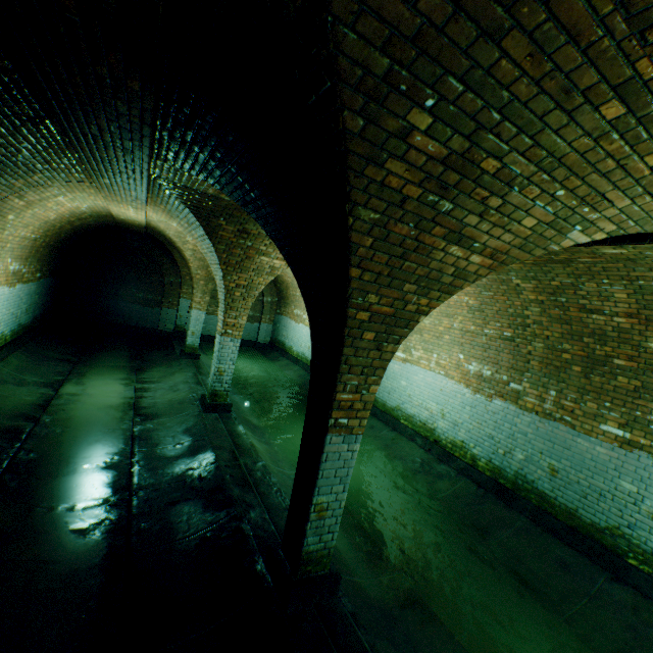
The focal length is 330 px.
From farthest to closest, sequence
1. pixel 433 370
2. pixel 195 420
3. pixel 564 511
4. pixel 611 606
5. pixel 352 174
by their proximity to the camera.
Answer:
1. pixel 433 370
2. pixel 195 420
3. pixel 564 511
4. pixel 611 606
5. pixel 352 174

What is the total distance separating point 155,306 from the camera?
15828 mm

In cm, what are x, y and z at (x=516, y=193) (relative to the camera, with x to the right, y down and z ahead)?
(132, -93, 227)

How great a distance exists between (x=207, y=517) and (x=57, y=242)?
11.1 metres

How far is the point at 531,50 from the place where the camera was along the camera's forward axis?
140 cm

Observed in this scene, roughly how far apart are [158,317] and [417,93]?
55.1 feet

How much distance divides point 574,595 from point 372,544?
9.62 feet

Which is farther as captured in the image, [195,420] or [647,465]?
[195,420]

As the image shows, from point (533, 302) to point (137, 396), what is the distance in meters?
9.36

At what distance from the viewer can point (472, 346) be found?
7.43 metres

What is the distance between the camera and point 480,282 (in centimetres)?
639

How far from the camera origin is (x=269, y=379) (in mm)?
13398

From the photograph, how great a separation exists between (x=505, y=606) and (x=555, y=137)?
569 cm

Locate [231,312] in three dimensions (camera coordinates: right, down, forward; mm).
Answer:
(-2185, -315, 7477)

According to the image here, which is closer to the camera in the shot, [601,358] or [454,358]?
[601,358]

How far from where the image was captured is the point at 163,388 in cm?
933

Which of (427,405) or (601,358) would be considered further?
(427,405)

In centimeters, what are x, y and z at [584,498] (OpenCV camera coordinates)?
(428, 285, 542)

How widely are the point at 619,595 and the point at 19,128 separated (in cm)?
965

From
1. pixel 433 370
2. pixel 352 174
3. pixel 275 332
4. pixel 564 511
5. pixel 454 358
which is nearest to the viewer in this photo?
pixel 352 174

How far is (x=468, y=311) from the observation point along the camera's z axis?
7223 millimetres

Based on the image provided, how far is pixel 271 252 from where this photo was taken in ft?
22.7

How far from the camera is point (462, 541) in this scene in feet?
18.3
